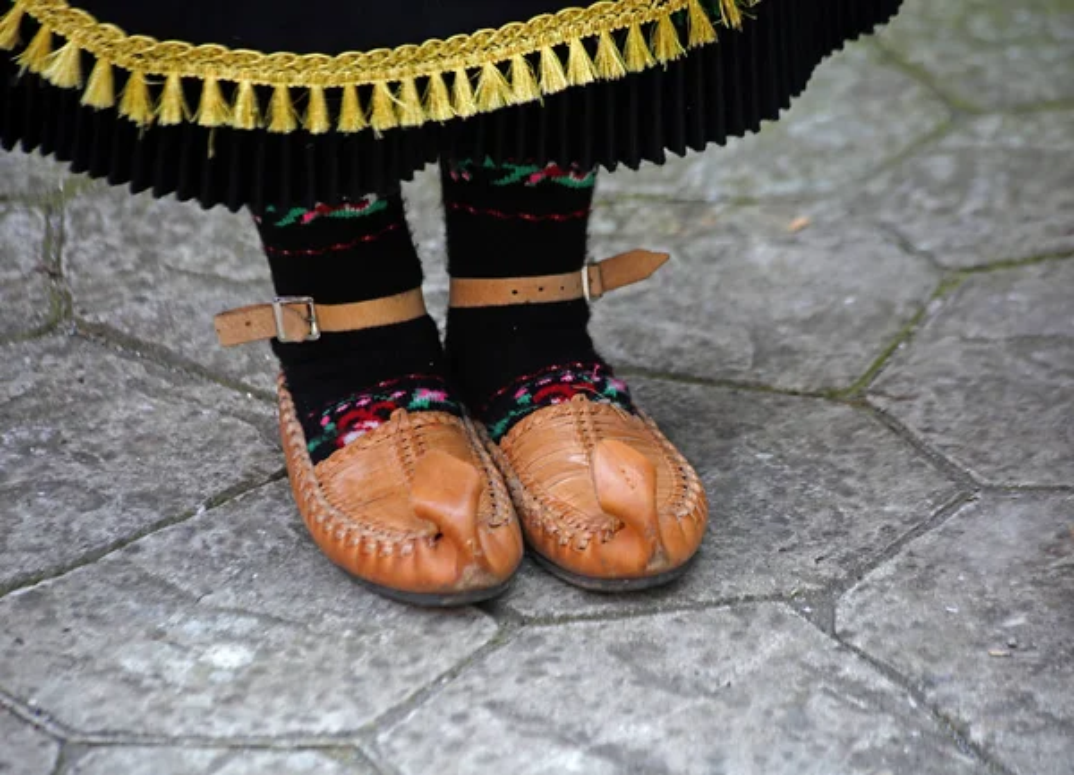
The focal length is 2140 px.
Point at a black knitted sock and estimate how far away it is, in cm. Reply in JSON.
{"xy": [521, 247], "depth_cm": 109.3}
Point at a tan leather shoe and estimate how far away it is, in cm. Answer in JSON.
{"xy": [595, 462], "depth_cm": 100.9}
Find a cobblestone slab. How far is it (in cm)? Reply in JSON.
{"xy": [772, 498], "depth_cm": 113.9}
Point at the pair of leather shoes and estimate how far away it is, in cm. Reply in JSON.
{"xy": [485, 487], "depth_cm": 105.2}
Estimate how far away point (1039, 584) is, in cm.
105.4
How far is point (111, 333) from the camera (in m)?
1.340
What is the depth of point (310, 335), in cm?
108.5
